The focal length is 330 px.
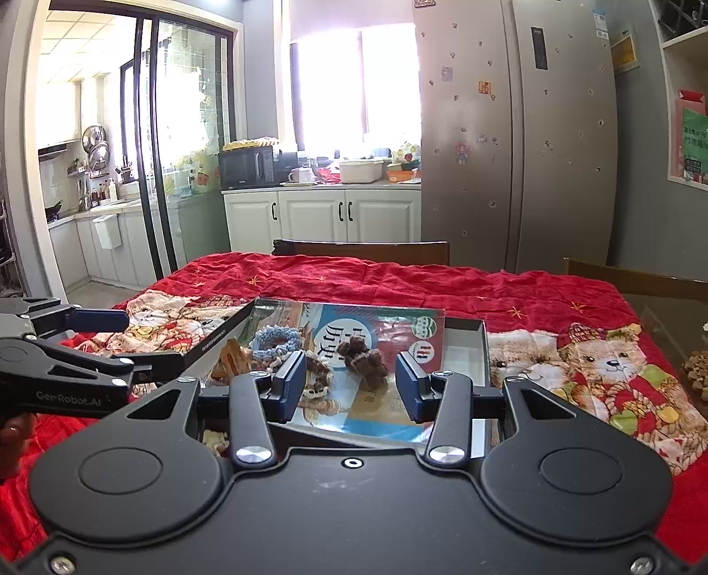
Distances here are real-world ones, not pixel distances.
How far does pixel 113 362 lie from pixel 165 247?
1980 millimetres

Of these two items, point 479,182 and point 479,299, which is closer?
point 479,299

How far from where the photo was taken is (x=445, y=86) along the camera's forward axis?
1.150m

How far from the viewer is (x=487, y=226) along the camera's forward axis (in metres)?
1.318

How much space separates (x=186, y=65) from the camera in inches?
68.85

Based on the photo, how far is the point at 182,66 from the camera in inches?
67.68

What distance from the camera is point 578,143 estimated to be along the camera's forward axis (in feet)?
3.449

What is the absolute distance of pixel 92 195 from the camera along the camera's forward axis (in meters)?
2.792

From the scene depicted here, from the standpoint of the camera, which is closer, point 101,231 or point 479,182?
point 479,182

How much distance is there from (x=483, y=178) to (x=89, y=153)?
394.0cm

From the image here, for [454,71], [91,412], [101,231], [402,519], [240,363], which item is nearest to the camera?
[402,519]

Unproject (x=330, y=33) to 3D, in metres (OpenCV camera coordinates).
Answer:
(-0.154, -1.766, 1.895)

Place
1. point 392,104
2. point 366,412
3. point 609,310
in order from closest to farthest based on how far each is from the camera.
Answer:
point 366,412 → point 609,310 → point 392,104

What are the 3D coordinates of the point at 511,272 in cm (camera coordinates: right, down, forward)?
(71.1, -2.9, 135.5)

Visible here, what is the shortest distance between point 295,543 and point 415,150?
199.2 centimetres

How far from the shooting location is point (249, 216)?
2086 mm

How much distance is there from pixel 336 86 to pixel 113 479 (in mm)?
2449

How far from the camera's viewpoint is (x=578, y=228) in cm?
117.4

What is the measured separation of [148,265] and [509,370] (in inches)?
107.44

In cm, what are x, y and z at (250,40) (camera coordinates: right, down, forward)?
(-78.6, -183.5, 196.7)

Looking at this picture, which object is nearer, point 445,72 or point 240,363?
point 240,363

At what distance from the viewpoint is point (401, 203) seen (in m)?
1.753

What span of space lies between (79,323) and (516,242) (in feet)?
4.777
